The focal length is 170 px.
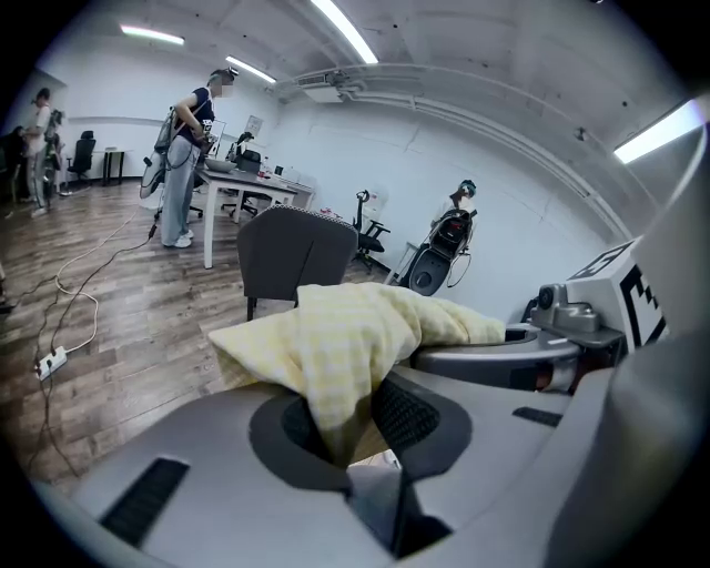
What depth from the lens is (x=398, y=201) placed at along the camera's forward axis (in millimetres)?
2565

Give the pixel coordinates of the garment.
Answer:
[348, 344]

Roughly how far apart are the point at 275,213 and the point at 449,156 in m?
2.96

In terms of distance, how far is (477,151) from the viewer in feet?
5.96

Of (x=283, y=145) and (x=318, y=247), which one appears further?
(x=283, y=145)

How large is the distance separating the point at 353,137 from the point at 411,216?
204.5cm

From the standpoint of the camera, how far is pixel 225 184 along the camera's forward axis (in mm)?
886

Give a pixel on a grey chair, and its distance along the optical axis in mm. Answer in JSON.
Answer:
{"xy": [292, 254], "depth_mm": 504}

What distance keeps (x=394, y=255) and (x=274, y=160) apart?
4.23 m

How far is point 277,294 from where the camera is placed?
24.19 inches

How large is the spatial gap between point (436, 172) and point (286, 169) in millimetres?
2530

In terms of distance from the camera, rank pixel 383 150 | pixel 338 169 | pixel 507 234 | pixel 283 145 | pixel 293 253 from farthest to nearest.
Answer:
1. pixel 283 145
2. pixel 338 169
3. pixel 383 150
4. pixel 507 234
5. pixel 293 253

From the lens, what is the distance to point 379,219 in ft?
9.13

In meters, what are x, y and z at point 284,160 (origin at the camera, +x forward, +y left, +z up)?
(3.594, 1.825, 3.213)

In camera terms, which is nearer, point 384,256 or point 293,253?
point 293,253

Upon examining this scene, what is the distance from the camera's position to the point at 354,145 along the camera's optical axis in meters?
2.71

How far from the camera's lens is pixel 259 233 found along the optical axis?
0.42 metres

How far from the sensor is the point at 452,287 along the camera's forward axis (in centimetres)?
240.8

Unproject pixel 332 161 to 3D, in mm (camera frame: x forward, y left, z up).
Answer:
(2993, 465, 2524)
